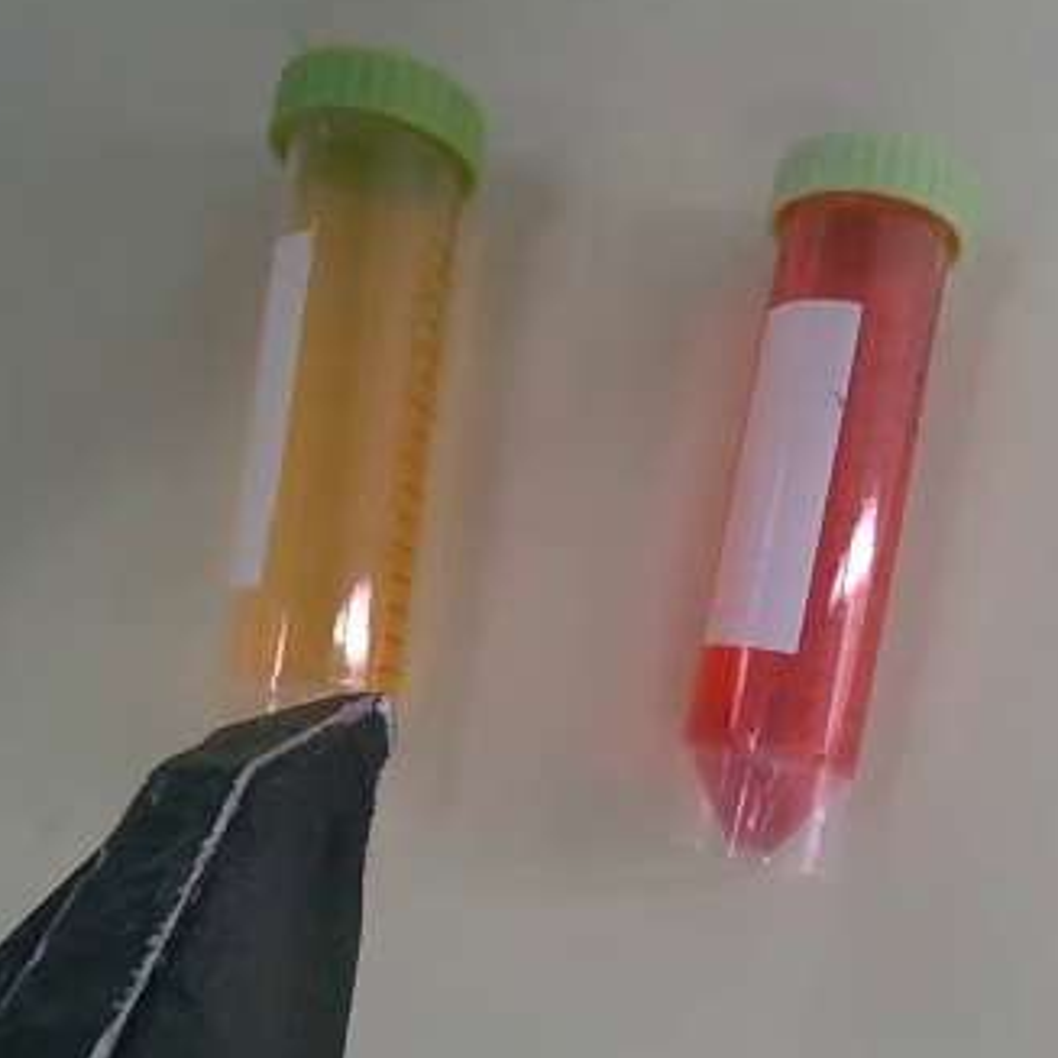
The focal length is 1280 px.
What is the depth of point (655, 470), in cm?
21.9
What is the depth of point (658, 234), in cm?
22.7
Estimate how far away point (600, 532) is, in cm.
21.6
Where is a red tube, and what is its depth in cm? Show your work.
Pixel: (781, 694)
Opposite edges: (748, 855), (875, 194)
Apparent size = sqrt((875 - 748)^2 + (855 - 194)^2) = 673 px
Real size ≈ 11.0 cm
Distance = focal length * real size / apparent size = 1280 * 11.0 / 673 = 20.9 cm
